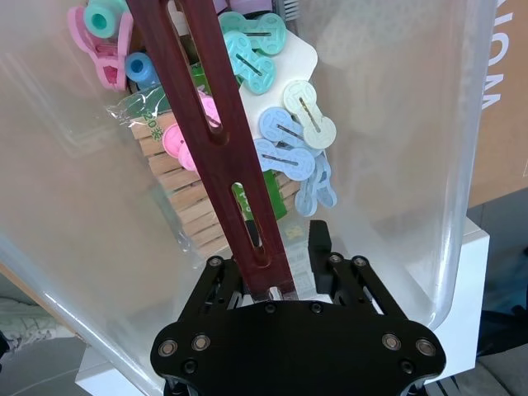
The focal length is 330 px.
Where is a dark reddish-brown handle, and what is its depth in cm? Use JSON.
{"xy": [224, 154], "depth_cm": 9.6}
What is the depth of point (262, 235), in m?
0.129
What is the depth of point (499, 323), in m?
1.263
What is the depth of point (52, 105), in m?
0.224
